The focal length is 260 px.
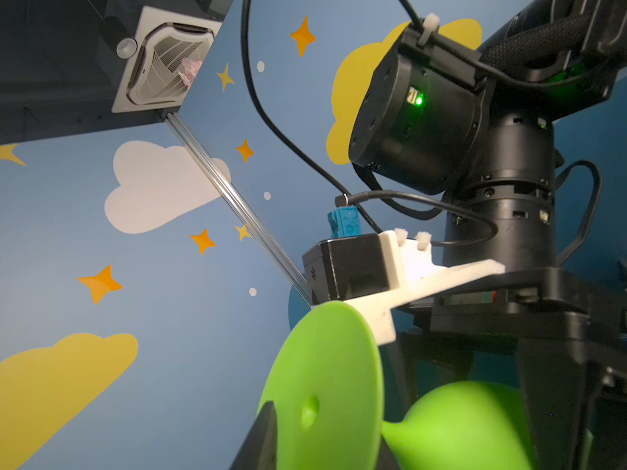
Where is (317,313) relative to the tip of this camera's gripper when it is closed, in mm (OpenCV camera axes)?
(3, -34, 2)

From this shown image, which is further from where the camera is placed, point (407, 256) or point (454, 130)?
point (454, 130)

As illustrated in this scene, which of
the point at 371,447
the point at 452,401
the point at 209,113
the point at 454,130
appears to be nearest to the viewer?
the point at 371,447

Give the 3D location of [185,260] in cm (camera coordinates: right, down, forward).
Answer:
(-32.5, 6.4, 66.3)

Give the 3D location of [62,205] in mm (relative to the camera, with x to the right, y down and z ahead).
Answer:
(-501, -53, 532)

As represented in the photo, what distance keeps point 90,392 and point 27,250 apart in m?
0.260

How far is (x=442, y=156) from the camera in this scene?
0.171 metres

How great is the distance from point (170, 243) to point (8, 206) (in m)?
0.270

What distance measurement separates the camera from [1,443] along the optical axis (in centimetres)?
34.1

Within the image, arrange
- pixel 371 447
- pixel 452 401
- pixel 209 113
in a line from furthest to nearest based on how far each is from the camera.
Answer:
pixel 209 113 → pixel 452 401 → pixel 371 447

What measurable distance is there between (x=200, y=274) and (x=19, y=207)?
34.0 centimetres

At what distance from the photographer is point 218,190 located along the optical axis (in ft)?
2.788

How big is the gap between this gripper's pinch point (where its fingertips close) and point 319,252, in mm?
58

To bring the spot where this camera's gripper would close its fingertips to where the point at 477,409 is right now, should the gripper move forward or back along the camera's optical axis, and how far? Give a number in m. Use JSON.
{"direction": "forward", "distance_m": 0.022}

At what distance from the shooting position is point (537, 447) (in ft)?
0.308

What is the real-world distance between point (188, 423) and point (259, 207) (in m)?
0.567

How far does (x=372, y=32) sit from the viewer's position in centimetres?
57.8

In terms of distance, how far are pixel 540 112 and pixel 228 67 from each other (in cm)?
73.1

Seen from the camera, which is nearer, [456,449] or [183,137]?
[456,449]

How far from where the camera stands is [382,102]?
170 millimetres

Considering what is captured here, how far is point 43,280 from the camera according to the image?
1.501 feet

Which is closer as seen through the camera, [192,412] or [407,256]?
[407,256]

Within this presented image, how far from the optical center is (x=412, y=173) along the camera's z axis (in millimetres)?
179

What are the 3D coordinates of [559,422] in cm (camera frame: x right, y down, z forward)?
(9.0, 6.4, 9.1)

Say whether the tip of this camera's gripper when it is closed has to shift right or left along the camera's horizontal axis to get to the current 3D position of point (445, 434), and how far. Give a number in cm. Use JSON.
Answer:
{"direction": "right", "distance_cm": 5.6}

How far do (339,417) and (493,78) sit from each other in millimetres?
192

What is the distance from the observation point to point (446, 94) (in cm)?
16.4
